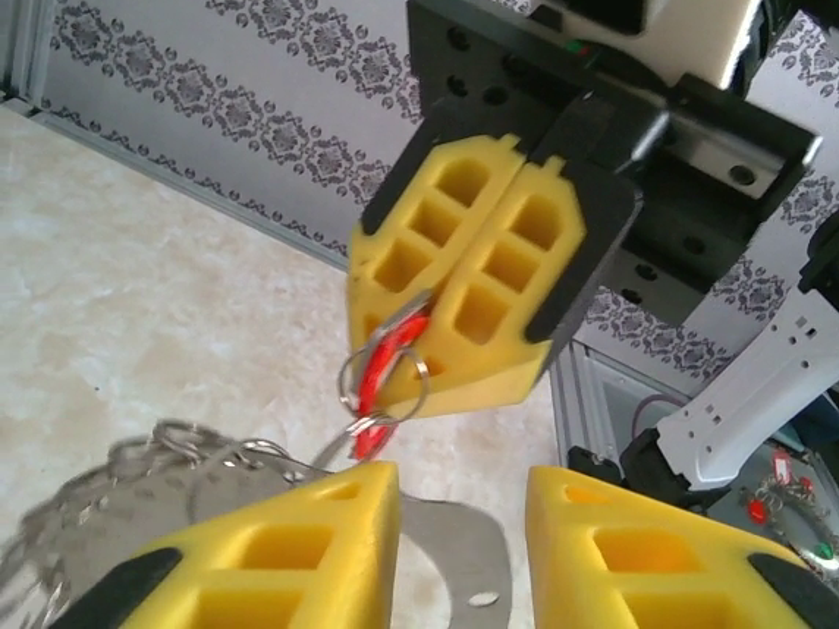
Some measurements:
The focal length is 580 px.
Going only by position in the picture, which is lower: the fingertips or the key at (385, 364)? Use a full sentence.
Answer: The fingertips are lower in the picture.
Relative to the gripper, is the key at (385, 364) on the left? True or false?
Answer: True.
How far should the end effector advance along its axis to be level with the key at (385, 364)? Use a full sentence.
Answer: To be level with the key at (385, 364), the gripper must still advance 1.1 inches.
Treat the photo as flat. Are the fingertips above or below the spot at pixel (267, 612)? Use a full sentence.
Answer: The fingertips appear above the spot at pixel (267, 612) in the photo.
